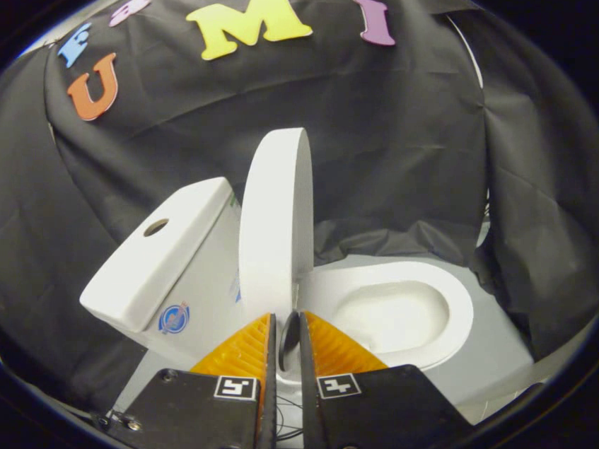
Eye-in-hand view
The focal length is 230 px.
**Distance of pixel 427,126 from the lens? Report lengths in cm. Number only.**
77.1

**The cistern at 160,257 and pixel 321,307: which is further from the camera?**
pixel 321,307

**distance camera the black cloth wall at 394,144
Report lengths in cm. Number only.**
89.1

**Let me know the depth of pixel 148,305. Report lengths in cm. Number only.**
20.3

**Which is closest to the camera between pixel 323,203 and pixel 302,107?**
pixel 302,107

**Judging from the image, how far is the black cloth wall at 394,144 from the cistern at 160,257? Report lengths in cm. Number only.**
99.0

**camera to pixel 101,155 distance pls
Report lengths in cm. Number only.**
71.3

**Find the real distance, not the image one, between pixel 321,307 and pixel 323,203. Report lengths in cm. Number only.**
70.1

